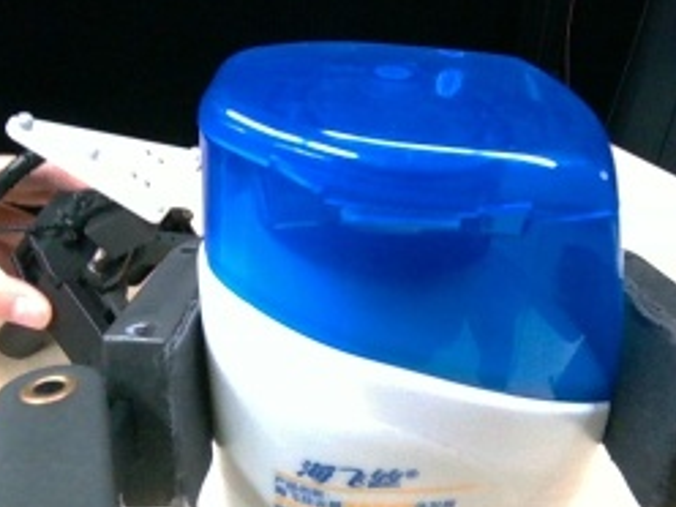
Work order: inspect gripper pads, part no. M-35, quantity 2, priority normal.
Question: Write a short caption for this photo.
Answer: Bottle held between dark gripper jaws

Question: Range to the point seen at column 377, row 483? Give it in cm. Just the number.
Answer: 7.4

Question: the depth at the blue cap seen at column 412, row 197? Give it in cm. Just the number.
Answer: 6.1

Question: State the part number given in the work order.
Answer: M-35

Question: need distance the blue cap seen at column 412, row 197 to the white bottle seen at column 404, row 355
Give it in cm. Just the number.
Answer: 1.9

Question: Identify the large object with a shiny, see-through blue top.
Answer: It is a white plastic bottle with a translucent blue flip-top cap.

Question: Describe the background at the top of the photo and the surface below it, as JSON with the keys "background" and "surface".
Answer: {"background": "black", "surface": "white or pale"}

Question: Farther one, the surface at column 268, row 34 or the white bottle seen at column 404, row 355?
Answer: surface at column 268, row 34

